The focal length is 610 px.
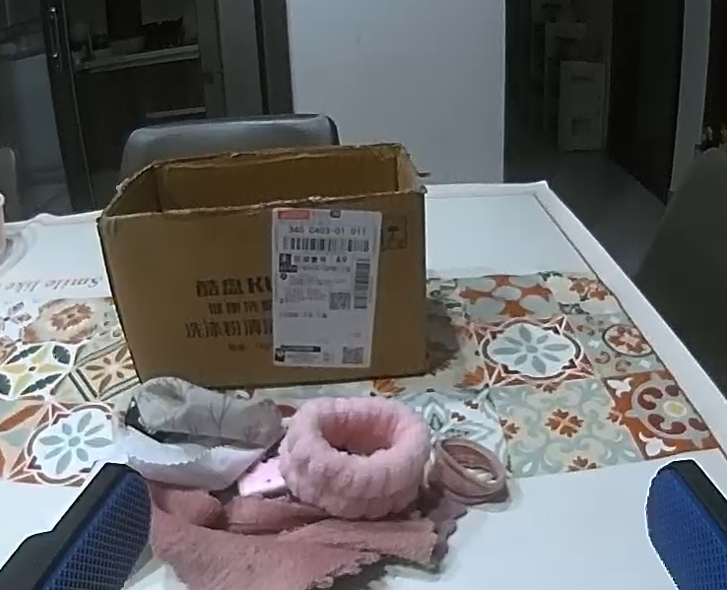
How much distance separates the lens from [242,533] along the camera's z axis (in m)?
0.330

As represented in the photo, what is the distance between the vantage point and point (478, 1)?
1.464 m

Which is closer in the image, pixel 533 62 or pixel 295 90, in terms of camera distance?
pixel 295 90

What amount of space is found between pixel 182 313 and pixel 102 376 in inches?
4.93

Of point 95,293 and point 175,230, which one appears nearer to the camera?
point 175,230

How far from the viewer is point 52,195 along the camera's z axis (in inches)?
72.91

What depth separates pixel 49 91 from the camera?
5.524 feet

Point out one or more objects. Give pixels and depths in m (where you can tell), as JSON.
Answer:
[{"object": "fluffy pink headband", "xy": [360, 453]}, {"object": "dusty pink cloth", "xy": [281, 557], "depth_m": 0.288}, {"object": "open cardboard box", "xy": [271, 266], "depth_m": 0.417}]

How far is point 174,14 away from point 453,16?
8.480 feet

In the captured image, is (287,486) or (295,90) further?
(295,90)

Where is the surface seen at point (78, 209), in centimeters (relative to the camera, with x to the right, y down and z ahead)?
(-94.8, -28.0, 184.9)

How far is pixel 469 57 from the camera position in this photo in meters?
1.538

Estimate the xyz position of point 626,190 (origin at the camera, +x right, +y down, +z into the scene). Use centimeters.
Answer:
(139.9, -55.9, 300.6)

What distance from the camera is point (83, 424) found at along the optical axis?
1.431 ft

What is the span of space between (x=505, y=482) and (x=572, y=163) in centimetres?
341.9

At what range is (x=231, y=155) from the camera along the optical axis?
1.713 ft

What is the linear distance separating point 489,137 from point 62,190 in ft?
4.542

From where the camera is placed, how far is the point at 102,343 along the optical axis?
21.41 inches
